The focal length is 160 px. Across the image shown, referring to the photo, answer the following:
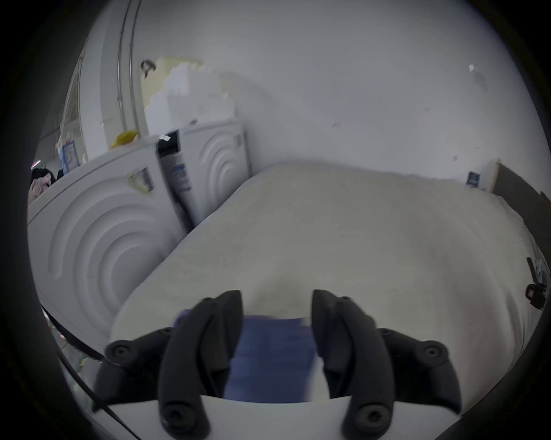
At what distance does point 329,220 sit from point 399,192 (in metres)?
0.502

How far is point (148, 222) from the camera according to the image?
417 millimetres

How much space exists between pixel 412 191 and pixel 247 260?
0.876 meters

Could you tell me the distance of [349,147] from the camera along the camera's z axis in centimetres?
92.0

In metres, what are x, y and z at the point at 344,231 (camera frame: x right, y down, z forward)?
(0.202, 0.031, 0.449)

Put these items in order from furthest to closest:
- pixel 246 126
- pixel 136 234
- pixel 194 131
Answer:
pixel 246 126
pixel 194 131
pixel 136 234

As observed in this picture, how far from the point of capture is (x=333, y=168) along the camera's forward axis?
101.2 centimetres

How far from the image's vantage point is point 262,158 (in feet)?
3.705

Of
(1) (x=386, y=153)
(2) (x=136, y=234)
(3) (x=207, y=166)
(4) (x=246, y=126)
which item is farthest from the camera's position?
(4) (x=246, y=126)

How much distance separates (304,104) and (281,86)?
200 mm

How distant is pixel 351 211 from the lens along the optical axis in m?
0.539

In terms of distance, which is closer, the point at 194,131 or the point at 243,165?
the point at 194,131

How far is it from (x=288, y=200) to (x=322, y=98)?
28.85 inches

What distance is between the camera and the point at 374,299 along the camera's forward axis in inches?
10.31

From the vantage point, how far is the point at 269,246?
1.397 ft

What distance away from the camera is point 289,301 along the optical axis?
0.288m

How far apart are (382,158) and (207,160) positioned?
106.1 centimetres

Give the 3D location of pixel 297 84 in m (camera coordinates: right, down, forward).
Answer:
(0.138, -0.856, 0.782)

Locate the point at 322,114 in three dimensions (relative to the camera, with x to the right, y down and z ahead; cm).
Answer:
(29.5, -67.1, 85.7)

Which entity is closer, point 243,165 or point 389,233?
point 389,233

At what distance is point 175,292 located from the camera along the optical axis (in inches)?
11.96

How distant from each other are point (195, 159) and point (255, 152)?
0.571 m

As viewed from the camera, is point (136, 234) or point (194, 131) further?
point (194, 131)
